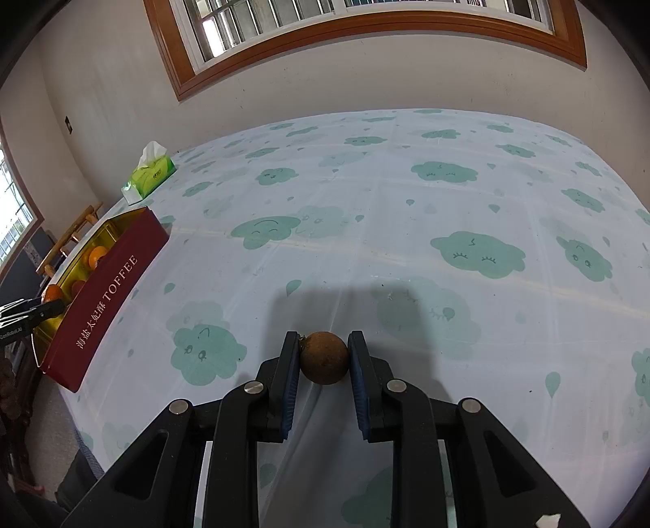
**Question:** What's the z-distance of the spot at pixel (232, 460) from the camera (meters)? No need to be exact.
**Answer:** 0.05 m

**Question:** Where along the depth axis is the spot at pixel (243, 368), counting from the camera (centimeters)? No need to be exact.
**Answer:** 13 cm

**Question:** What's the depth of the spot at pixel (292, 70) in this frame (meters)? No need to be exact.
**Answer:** 0.59 m

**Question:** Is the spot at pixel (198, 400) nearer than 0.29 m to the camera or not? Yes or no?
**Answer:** yes

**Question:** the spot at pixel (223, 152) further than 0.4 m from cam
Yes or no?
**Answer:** yes

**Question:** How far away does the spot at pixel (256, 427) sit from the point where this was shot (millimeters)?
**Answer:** 64 mm

